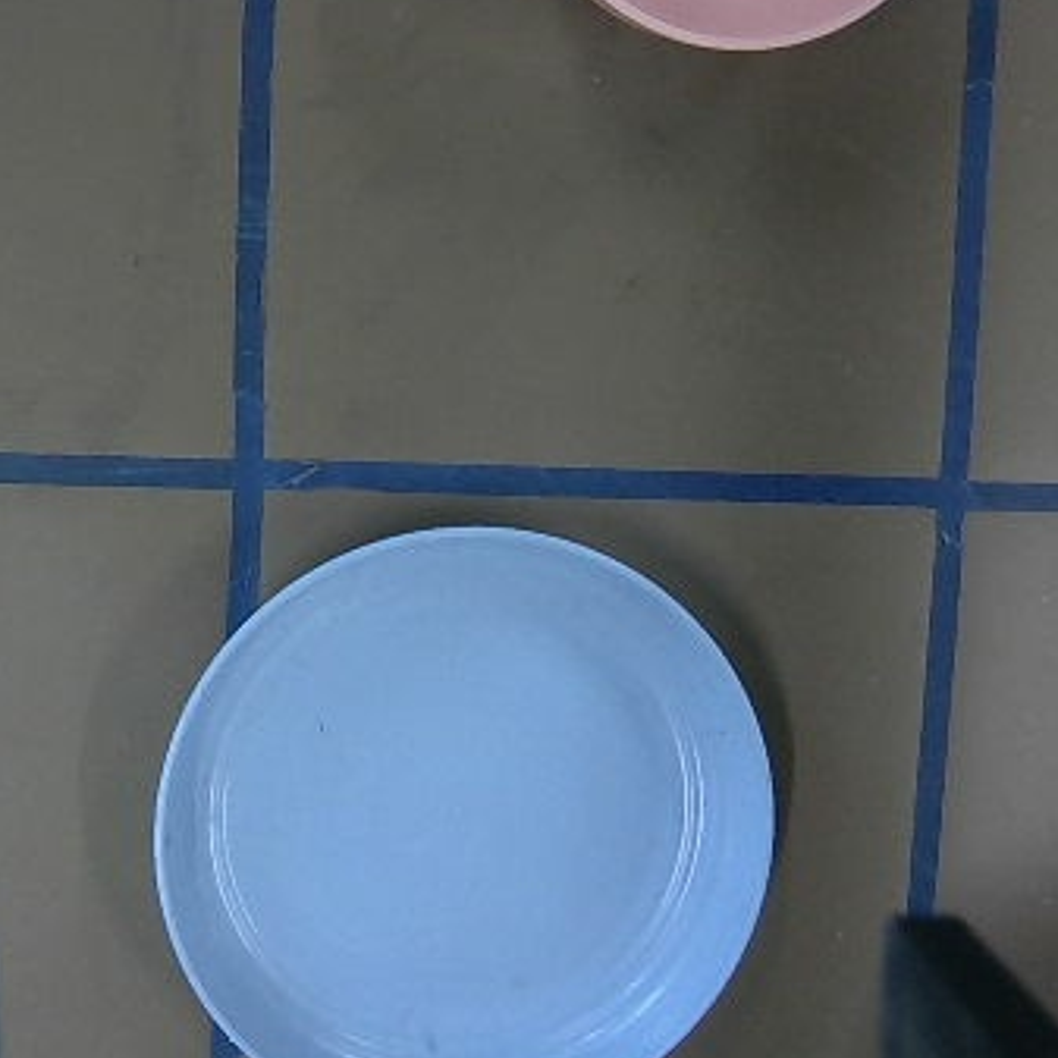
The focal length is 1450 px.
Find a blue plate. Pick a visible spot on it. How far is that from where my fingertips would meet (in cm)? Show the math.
Where the fingertips would meet: at (431, 965), depth: about 16.0 cm
Blue plate: at (463, 824), depth: about 49.1 cm
Forward = object depth - fingertip depth = 49.1 - 16.0 = 33.1 cm
Right of the fingertips: about 3.3 cm
Down from the fingertips: about 7.7 cm
Total distance = sqrt(forward^2 + right^2 + down^2) = sqrt(33.1^2 + 3.3^2 + 7.7^2) = 34.1 cm
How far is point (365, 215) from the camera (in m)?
0.476
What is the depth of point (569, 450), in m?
0.487
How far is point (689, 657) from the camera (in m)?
0.478
